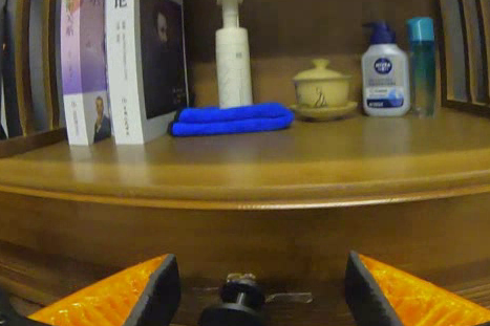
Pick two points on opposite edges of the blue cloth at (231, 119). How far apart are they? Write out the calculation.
Physical span ~ 13.4 cm
Edges: (174, 123), (293, 115)
Apparent span = sqrt((293 - 174)**2 + (123 - 115)**2) = 119 px
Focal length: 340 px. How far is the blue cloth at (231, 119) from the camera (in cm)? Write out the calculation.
Depth = focal length * physical span / apparent span = 340 * 13.4 / 119 = 38.3 cm
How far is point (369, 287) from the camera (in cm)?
11.0
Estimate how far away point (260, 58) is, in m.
0.533
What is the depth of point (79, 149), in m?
0.316
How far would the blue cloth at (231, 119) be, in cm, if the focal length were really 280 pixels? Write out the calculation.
Depth = focal length * physical span / apparent span = 280 * 13.4 / 119 = 31.5 cm
